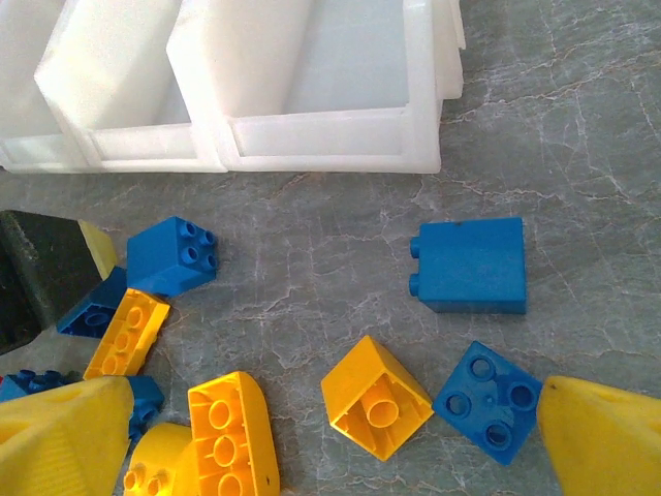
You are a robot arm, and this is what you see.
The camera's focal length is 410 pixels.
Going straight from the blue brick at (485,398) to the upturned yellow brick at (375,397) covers 0.04 m.
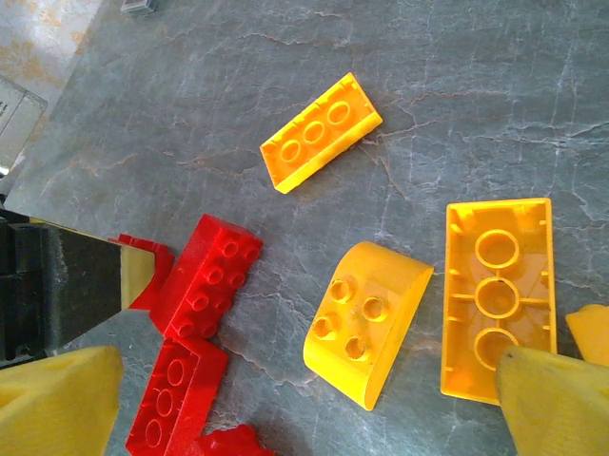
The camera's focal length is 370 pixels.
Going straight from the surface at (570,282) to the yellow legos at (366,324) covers 0.07 m.
